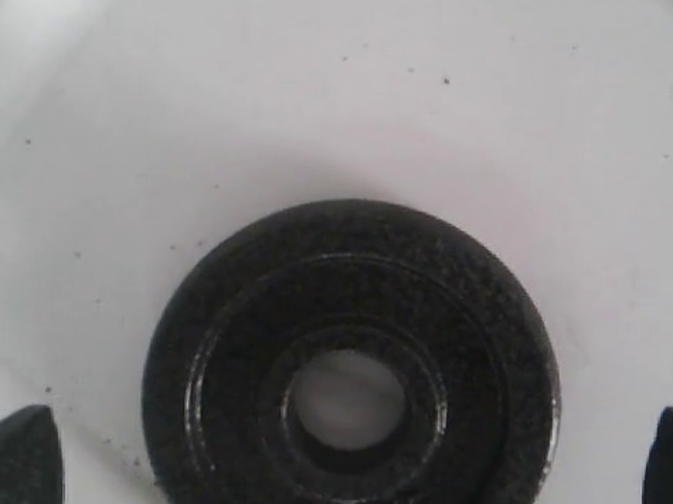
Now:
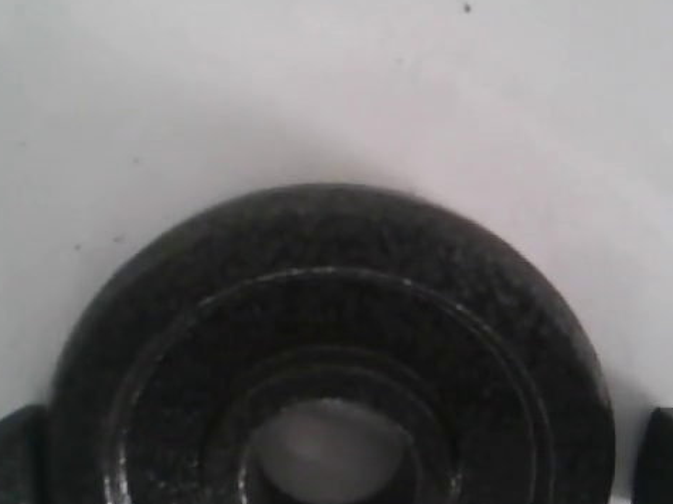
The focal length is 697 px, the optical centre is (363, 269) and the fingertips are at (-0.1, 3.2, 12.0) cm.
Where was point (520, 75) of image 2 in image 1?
[486, 125]
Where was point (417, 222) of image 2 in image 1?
[410, 222]
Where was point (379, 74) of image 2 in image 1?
[387, 125]
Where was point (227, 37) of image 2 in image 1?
[281, 101]
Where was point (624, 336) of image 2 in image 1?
[566, 314]
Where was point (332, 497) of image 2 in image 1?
[350, 442]
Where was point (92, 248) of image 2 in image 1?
[182, 249]
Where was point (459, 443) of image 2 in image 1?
[443, 387]
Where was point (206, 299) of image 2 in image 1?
[263, 276]
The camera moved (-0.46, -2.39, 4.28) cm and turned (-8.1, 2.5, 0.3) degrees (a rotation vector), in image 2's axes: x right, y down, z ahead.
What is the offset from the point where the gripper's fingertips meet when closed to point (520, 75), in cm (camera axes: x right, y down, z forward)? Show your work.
Match in image 1: (486, 125)
Lens distortion: small
Corrected for the turn = (486, 125) rotated by (8.1, -2.5, -0.3) degrees = (458, 19)
Parallax in x = 458 - 520 = -62 px
Pixels from centre = 458 - 363 = 95 px
Depth = (focal length * move right - pixels from centre * move ahead) / parallax = (697 * (-0.46) - 95 * 4.28) / (-62) = (-320.62 - 406.6) / (-62) = -727.22 / (-62) = 11.7 cm
Right of the camera = (x - centre x) * depth / focal length = (520 - 363) * 11.7 / 697 = 2.6 cm
Down from the camera = (y - centre y) * depth / focal length = (75 - 269) * 11.7 / 697 = -3.3 cm
From the fingertips = (right, down, depth) - fingertips = (2.6, -3.3, 11.7) - (-0.1, 3.2, 12.0) = (2.7, -6.5, -0.3) cm
Would the fingertips close on that exact spot? no
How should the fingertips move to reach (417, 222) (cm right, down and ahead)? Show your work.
Match in image 1: (410, 222)
Lens distortion: small
Corrected for the turn = (410, 222) rotated by (8.1, -2.5, -0.3) degrees = (380, 121)
Parallax in y = 121 - 222 = -101 px
Pixels from centre = 121 - 269 = -148 px
Depth = (focal length * move down - pixels from centre * move ahead) / parallax = (697 * (-2.39) - (-148) * 4.28) / (-101) = (-1665.83 - (-633.44)) / (-101) = -1032.39 / (-101) = 10.2 cm
Right of the camera = (x - centre x) * depth / focal length = (417 - 363) * 10.2 / 697 = 0.8 cm
Down from the camera = (y - centre y) * depth / focal length = (222 - 269) * 10.2 / 697 = -0.7 cm
From the fingertips = (right, down, depth) - fingertips = (0.8, -0.7, 10.2) - (-0.1, 3.2, 12.0) = (0.9, -3.9, -1.8) cm
Would the fingertips close on that exact spot? no
